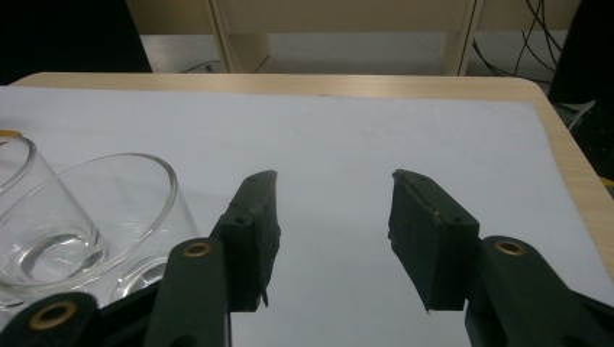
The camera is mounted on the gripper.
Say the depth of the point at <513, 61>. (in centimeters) 177.8 cm
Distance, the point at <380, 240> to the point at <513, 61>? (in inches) 80.9 in
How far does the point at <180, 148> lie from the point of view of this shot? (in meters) 0.305 m
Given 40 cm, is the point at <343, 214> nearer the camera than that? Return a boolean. true
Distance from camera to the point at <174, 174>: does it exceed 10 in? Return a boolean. false
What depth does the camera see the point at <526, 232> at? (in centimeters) 19.9 cm
